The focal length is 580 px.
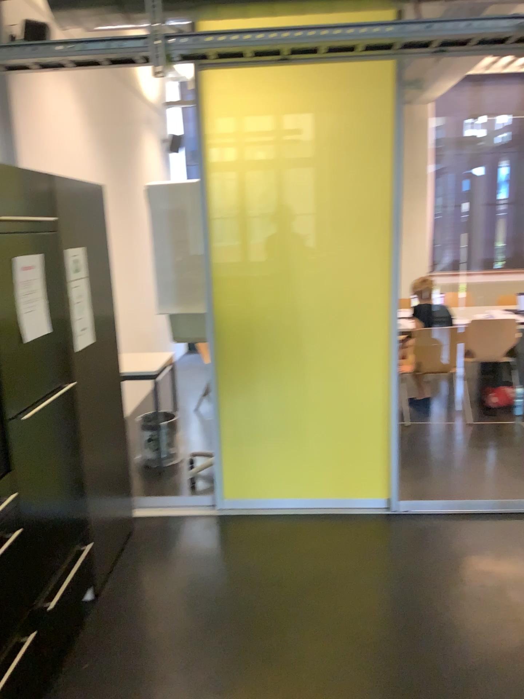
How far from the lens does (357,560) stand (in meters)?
2.89

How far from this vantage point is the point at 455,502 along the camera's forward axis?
11.0ft

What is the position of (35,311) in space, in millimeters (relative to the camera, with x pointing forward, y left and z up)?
(2129, 828, 112)

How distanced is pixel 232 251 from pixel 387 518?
1736 mm

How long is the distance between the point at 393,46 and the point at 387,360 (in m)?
1.57

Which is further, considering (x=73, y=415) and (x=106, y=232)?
(x=106, y=232)

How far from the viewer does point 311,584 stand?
106 inches

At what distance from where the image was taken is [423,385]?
4.79 m

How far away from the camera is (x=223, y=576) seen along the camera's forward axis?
110 inches

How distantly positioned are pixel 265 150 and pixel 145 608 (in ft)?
7.57

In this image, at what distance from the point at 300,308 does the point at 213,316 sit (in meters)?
0.49

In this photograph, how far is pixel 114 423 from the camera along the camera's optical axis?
120 inches

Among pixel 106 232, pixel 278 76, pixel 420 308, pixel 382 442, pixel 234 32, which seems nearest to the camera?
pixel 234 32

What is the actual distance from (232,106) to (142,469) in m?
2.46

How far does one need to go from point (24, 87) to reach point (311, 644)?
3360 millimetres

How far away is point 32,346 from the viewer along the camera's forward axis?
6.89 feet

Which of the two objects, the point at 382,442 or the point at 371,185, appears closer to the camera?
the point at 371,185

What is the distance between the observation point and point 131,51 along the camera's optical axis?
2.32 m

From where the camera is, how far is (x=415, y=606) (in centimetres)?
251

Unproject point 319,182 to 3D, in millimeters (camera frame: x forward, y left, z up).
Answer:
(3080, -311, 844)

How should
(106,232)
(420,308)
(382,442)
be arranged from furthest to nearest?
(420,308) > (106,232) > (382,442)

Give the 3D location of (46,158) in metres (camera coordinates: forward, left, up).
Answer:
(3.69, 1.37, 1.17)

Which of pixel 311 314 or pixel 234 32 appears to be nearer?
pixel 234 32
